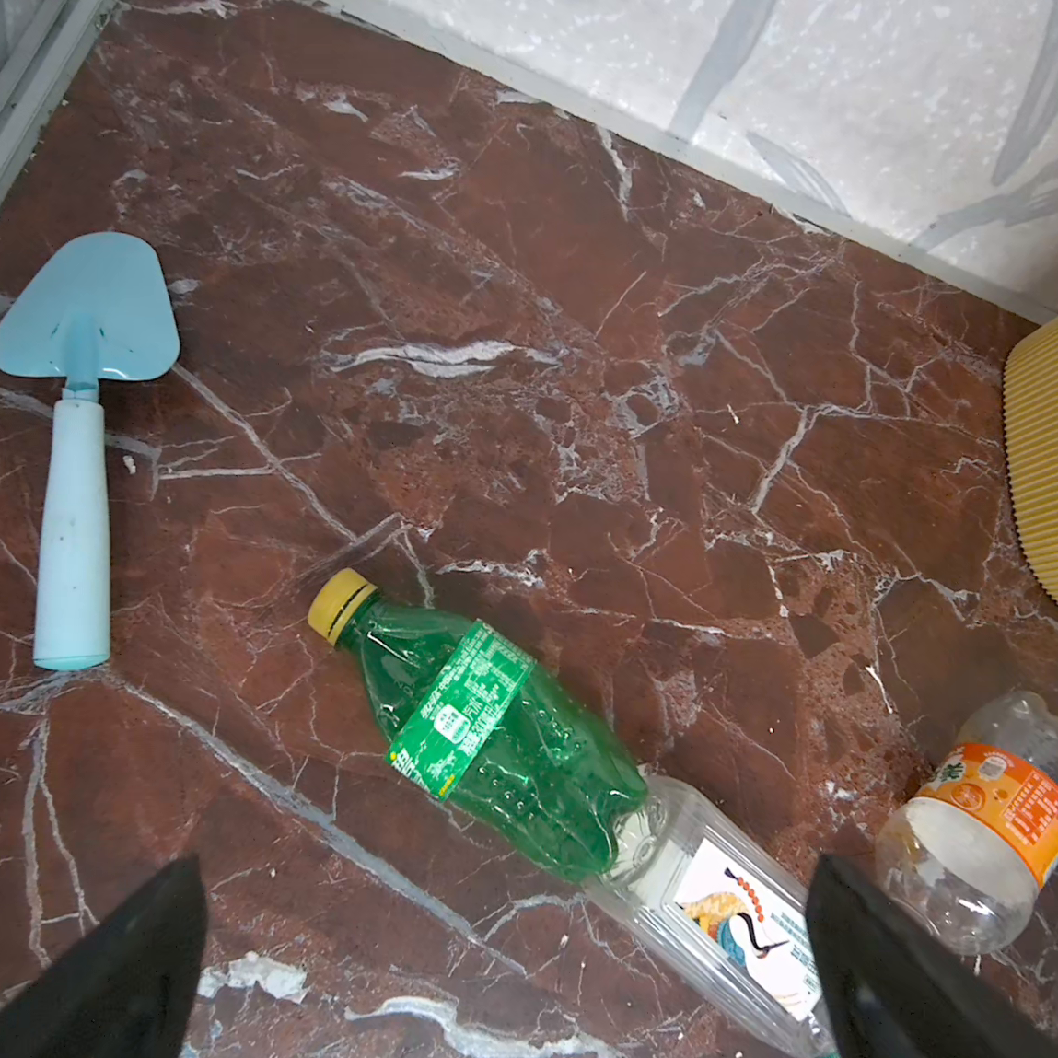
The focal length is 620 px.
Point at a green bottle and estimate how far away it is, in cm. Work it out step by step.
Position in the image: (482, 723)
Edge pixels: (313, 603), (616, 823)
Size in pixels = √((616 - 313)² + (823 - 603)²) = 374 px
Real size ≈ 15.0 cm
Distance = focal length · real size / size in pixels = 620 · 15.0 / 374 = 24.9 cm
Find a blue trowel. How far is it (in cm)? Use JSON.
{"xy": [88, 328], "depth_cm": 26.7}
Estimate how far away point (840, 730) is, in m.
0.341
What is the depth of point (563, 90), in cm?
40.4
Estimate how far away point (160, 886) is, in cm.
8.6
